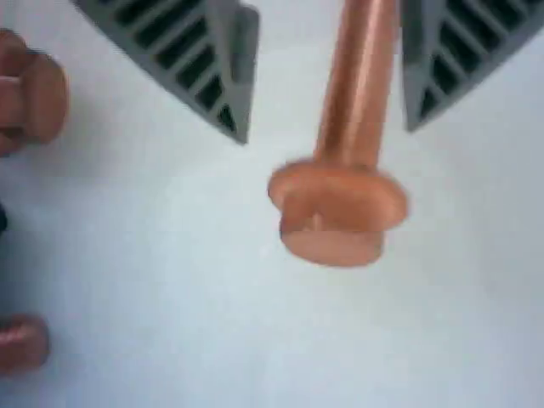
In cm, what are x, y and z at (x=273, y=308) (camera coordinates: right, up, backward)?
(0.4, -4.5, -16.1)

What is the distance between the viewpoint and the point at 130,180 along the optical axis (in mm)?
145

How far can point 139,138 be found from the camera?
14.1cm

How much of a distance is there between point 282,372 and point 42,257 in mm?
111

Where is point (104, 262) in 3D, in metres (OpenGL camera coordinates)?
(-0.064, -0.025, -0.156)

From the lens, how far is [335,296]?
159 millimetres

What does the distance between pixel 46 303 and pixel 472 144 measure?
0.179m

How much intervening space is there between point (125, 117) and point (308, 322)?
10.9 cm

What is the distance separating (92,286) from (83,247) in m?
0.017

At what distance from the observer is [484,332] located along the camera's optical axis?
0.532ft

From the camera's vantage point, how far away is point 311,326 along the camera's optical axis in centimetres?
16.4

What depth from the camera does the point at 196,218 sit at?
0.491 ft

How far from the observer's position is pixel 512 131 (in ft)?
0.463

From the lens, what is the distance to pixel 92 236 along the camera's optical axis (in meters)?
0.153

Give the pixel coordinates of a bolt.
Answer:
(339,204)
